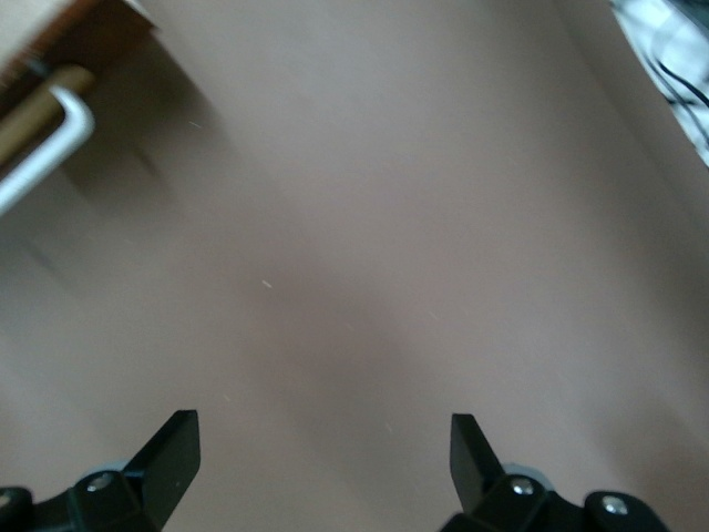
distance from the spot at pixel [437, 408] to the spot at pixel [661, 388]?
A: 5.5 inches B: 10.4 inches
B
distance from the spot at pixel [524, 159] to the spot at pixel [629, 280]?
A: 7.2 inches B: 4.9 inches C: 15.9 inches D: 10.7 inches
A
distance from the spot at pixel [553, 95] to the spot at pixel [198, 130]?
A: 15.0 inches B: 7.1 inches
A
